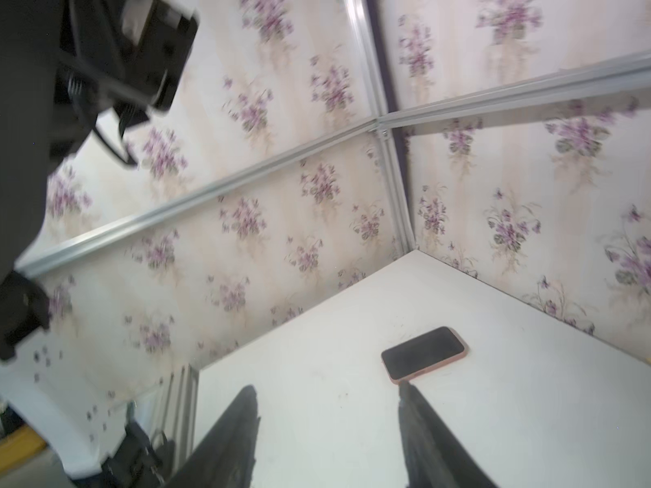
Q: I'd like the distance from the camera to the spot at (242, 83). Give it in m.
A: The spot at (242, 83) sits about 0.642 metres away.
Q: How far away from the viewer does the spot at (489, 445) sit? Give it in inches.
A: 15.1 inches from the camera.
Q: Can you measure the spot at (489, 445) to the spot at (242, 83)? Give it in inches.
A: That's roughly 31.1 inches.
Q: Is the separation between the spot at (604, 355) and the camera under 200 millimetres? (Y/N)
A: N
